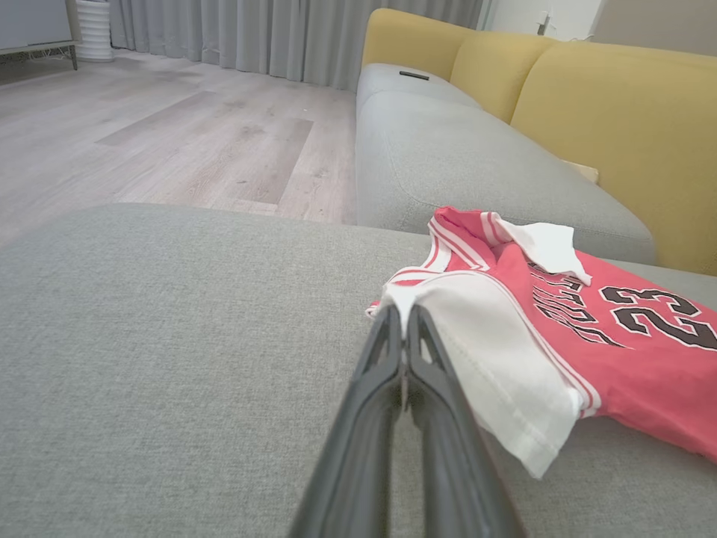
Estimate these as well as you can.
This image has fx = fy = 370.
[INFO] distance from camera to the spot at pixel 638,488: 17.4 centimetres
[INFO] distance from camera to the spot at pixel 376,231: 41.8 centimetres
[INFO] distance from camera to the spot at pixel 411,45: 248.7 centimetres
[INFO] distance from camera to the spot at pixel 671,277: 42.9 centimetres
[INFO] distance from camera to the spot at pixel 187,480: 16.4 centimetres
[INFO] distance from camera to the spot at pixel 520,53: 150.0 centimetres
